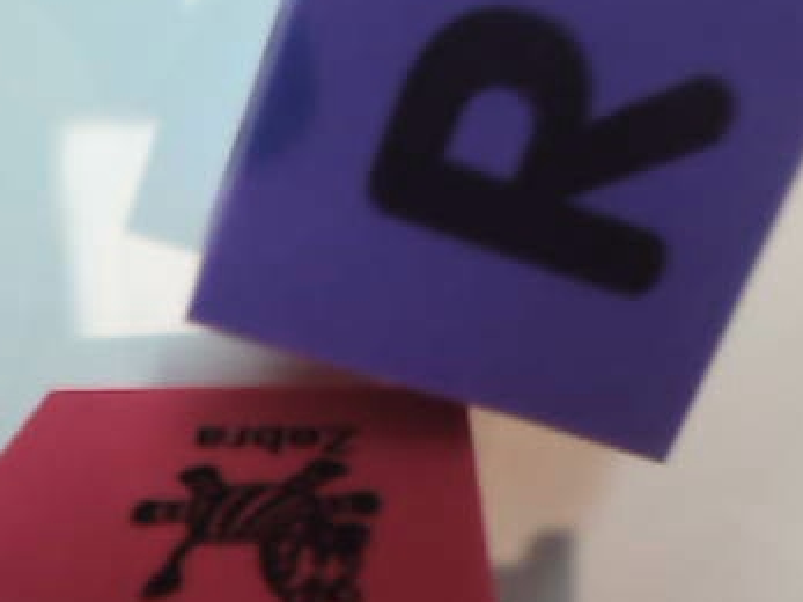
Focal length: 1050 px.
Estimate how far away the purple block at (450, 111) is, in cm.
9.9
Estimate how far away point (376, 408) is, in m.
0.120
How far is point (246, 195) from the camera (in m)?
0.097
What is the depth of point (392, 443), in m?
0.111
